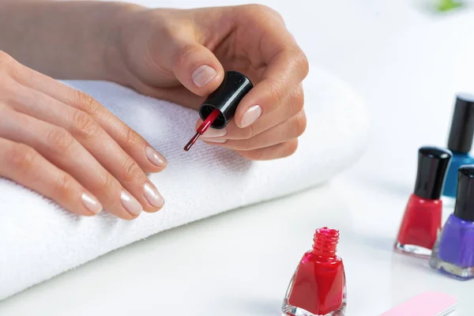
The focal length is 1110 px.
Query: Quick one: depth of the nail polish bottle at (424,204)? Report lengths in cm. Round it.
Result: ~63 cm
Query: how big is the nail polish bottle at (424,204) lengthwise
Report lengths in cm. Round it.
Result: ~6 cm
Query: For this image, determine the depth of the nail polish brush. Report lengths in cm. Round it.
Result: ~57 cm
